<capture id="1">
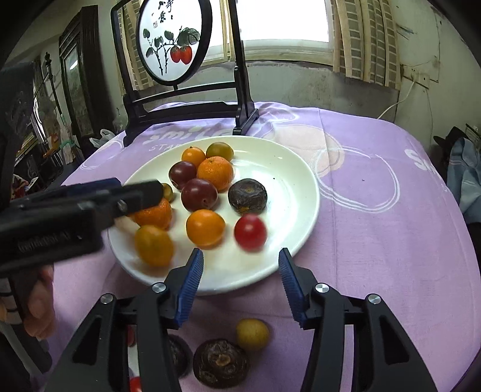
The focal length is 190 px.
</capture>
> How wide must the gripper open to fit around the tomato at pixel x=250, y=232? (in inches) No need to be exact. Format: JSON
{"value_in": 1}
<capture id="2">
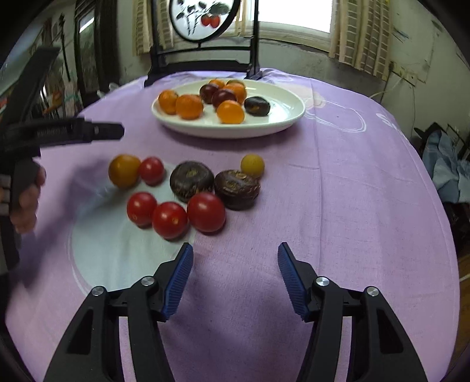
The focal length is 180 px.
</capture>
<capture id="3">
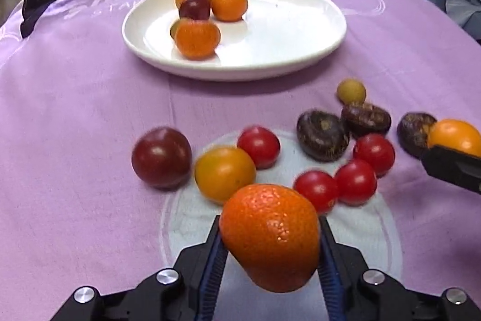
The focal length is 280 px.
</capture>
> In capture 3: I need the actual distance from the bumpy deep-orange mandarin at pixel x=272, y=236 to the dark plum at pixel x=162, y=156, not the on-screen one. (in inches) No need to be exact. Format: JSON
{"value_in": 4}
